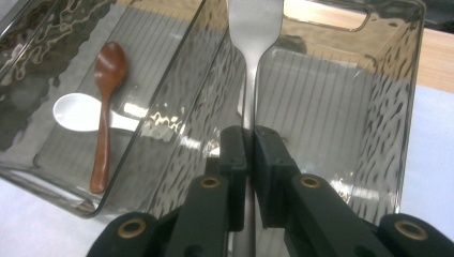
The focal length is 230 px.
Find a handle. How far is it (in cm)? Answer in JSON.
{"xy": [100, 175], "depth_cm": 22.6}
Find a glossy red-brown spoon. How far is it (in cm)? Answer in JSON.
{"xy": [110, 65], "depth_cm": 27.1}
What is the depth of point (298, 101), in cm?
25.4
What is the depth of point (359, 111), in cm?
24.4
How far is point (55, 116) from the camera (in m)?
0.253
